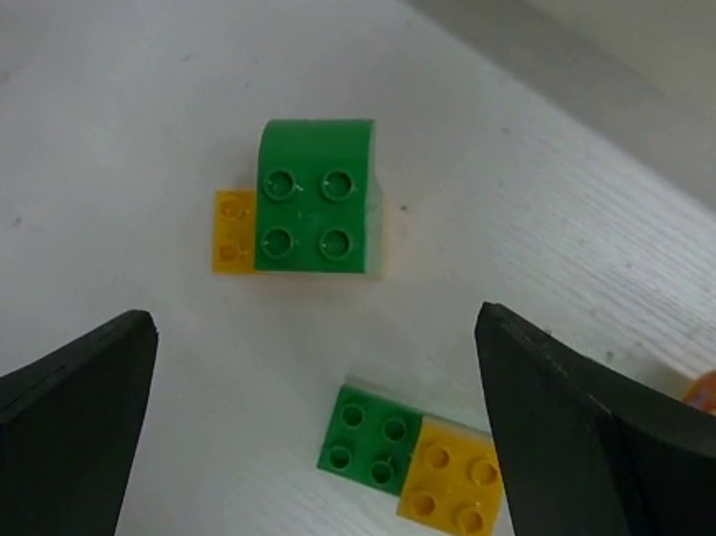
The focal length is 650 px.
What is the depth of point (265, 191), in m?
0.178
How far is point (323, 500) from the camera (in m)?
0.247
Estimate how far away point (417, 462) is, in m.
0.216
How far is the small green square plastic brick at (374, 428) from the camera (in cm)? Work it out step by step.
Actual span: about 3.1 cm
Endpoints: (357, 481), (384, 399)
Apparent span = sqrt((384 - 357)^2 + (481 - 399)^2) = 86 px
Depth = focal length * actual span / apparent span = 650 * 3.1 / 86 = 23.4 cm
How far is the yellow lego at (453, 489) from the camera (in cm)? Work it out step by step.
Actual span: about 3.3 cm
Endpoints: (440, 529), (472, 432)
Apparent span = sqrt((472 - 440)^2 + (529 - 432)^2) = 102 px
Depth = focal length * actual span / apparent span = 650 * 3.3 / 102 = 21.0 cm
